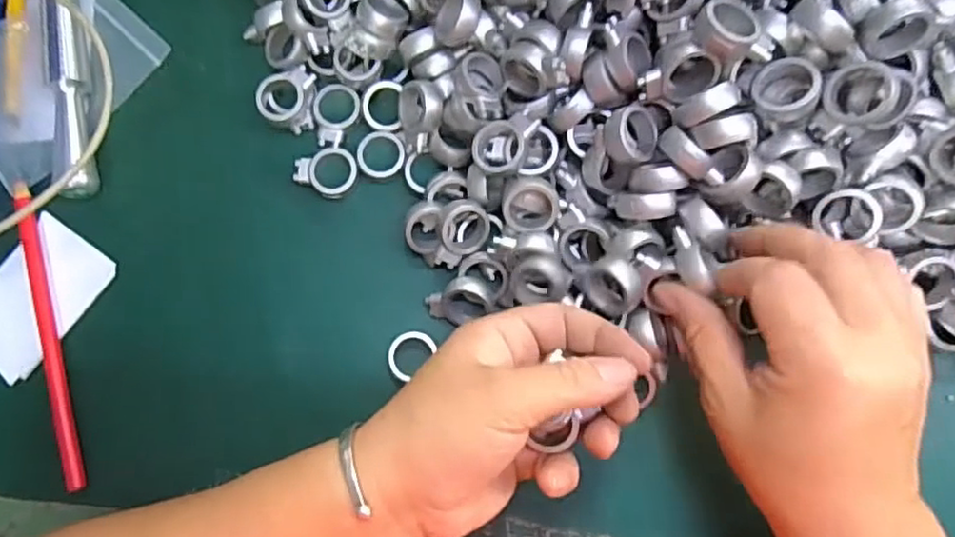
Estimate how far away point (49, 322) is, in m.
0.335
